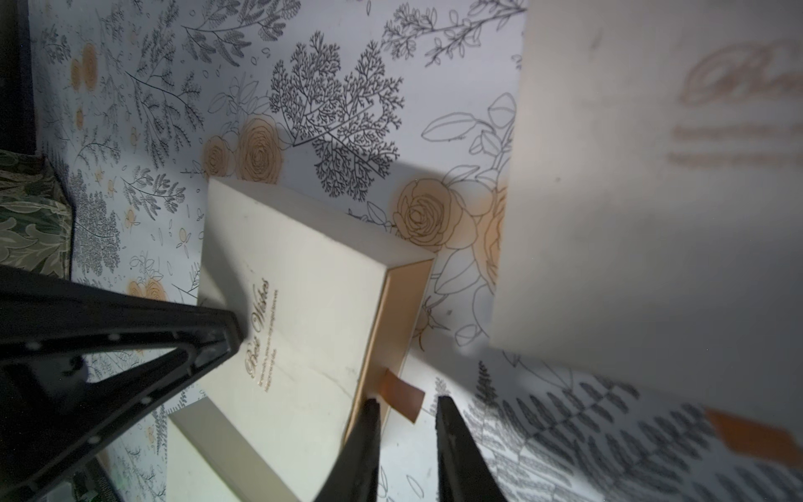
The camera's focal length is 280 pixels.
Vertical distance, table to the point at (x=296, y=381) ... 3.5 centimetres.
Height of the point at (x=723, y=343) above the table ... 3.2 centimetres.
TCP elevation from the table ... 2.0 centimetres.
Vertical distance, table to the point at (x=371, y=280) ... 3.4 centimetres.
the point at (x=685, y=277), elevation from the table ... 3.2 centimetres.
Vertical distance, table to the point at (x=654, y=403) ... 0.0 centimetres.
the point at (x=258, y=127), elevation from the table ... 0.0 centimetres.
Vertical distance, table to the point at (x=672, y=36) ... 3.3 centimetres.
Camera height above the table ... 9.9 centimetres.
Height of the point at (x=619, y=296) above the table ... 3.2 centimetres.
